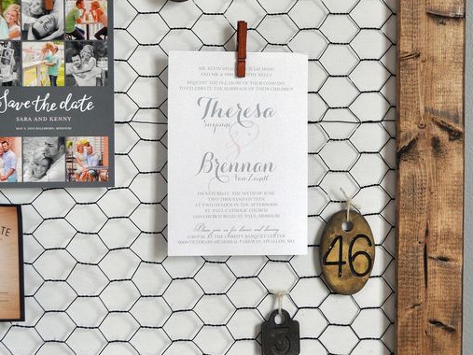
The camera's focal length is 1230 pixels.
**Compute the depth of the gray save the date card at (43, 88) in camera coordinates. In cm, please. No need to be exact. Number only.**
109

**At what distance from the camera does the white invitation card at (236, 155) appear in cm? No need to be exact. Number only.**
110

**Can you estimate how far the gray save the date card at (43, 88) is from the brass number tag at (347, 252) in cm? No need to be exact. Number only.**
31

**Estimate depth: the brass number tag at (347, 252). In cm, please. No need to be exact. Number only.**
110

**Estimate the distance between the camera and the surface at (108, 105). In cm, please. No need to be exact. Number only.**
110

